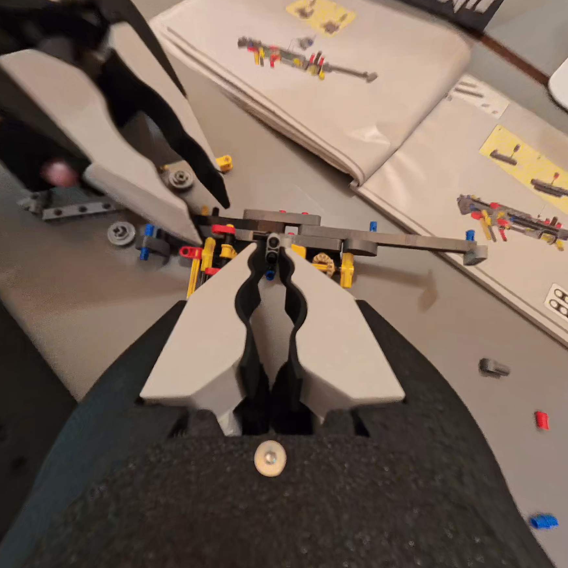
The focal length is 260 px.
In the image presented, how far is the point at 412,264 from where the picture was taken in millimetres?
209

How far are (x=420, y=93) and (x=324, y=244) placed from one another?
0.19 m

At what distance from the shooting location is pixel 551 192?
9.38 inches

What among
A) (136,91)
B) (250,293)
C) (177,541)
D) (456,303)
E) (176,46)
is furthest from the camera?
(176,46)

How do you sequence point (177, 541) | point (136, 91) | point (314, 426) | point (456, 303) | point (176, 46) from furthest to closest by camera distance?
point (176, 46), point (456, 303), point (314, 426), point (136, 91), point (177, 541)

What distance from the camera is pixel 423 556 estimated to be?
0.133 feet

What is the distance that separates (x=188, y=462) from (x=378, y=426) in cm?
4.0

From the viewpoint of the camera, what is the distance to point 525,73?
285 mm

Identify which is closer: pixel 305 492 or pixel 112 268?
pixel 305 492

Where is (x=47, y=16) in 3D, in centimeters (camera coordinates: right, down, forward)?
(-9.8, -11.0, 10.2)

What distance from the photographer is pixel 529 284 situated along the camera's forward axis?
0.692ft

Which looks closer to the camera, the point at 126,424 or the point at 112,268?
the point at 126,424

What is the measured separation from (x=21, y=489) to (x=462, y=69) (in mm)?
449

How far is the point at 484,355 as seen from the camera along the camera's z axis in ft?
0.64

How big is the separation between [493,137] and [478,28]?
6.04 inches

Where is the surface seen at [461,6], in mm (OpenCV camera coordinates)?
(190, -299, 281)

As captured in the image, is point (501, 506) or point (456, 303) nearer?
point (501, 506)

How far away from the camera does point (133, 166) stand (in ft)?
0.39

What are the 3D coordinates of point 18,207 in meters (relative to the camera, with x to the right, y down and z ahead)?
(-0.195, -0.057, 0.184)

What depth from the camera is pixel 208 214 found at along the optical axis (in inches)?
7.88

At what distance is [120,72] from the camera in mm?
125

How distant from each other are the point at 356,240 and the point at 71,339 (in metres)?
0.20

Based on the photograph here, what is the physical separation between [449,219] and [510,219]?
5.4 centimetres
